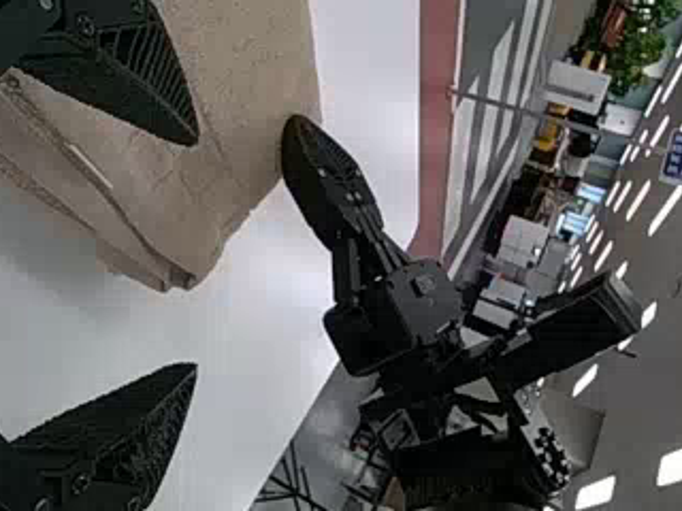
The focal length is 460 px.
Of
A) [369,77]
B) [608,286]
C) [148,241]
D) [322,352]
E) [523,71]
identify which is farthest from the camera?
[523,71]

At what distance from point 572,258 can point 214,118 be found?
10.452m

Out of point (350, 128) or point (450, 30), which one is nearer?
point (350, 128)

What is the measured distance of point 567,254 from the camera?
905.8cm

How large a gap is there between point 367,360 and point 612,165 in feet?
36.748

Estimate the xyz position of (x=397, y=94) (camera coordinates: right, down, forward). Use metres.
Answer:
(0.074, -0.207, 0.588)

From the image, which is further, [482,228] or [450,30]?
[482,228]

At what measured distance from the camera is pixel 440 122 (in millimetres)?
3551

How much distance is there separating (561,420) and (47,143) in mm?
6290

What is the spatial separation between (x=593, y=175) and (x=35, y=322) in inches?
439.38

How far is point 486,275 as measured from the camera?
8410 millimetres

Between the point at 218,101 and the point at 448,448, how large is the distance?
25.6cm

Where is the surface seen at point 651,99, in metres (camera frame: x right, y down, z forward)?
(6.972, -3.528, 9.753)

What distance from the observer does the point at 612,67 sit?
855.4 centimetres

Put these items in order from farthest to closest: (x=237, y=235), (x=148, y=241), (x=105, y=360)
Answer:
(x=237, y=235) > (x=105, y=360) > (x=148, y=241)

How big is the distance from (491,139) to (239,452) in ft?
17.531

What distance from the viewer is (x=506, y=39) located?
4.066 m

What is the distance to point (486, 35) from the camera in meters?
3.551

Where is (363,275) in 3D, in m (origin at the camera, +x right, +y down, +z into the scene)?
(0.015, 0.013, 0.301)

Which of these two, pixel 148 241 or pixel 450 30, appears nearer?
pixel 148 241

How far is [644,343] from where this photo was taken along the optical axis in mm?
5177

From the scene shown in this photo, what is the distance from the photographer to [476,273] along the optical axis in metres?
8.265

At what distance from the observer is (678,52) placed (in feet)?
29.991
